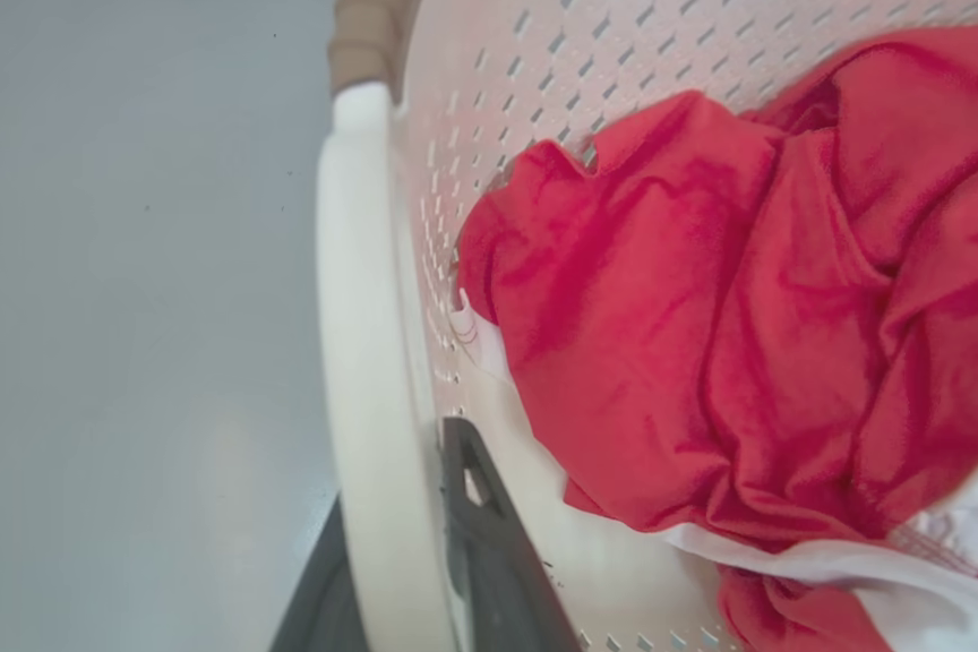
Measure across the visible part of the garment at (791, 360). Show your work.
Physical size ≈ 18.4 cm
Endpoints: (744, 646), (844, 50)
Apparent size = √((844 − 744)² + (646 − 50)²) = 604 px
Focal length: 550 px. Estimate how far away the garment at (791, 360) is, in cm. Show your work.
Depth = focal length × physical size / apparent size = 550 × 18.4 / 604 = 16.8 cm
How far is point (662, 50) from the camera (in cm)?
16.7
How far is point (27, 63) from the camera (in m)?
0.435
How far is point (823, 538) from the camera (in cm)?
15.3
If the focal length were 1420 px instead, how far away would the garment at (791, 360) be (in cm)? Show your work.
Depth = focal length × physical size / apparent size = 1420 × 18.4 / 604 = 43.3 cm
